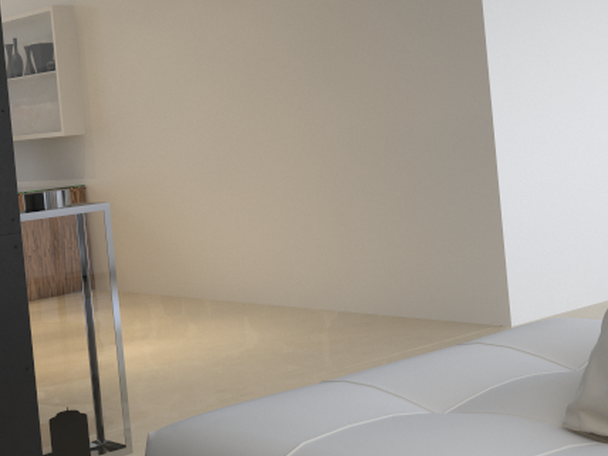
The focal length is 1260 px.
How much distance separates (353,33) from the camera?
22.0 ft

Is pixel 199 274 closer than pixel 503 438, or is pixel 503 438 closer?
pixel 503 438

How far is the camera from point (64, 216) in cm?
418

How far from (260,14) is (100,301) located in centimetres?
340

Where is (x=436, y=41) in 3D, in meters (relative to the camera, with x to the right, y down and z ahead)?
(0.66, -0.93, 6.22)

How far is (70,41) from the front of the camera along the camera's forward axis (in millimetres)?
8940

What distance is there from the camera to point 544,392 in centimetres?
261

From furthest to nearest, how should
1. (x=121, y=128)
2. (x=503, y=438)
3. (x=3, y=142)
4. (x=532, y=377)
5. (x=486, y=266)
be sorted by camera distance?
1. (x=121, y=128)
2. (x=486, y=266)
3. (x=3, y=142)
4. (x=532, y=377)
5. (x=503, y=438)

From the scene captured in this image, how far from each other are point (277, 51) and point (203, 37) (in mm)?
740

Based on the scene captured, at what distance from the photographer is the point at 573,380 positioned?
267cm

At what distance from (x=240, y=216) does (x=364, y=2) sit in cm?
172

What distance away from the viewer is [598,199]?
256 inches

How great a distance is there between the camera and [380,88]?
21.6 feet

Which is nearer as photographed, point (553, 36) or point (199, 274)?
point (553, 36)

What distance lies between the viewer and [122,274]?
8.86m

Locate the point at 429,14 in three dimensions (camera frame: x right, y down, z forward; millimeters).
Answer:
(629, -1066, 6230)

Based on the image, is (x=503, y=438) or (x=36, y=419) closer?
(x=503, y=438)

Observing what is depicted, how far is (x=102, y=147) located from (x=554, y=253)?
3.77m

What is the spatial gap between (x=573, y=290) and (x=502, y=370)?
11.7 feet

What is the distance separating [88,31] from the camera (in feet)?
29.0

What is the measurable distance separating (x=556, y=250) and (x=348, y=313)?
1274 millimetres

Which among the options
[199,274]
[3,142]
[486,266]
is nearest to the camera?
[3,142]

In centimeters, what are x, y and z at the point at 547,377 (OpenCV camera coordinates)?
(53, 32, 275)
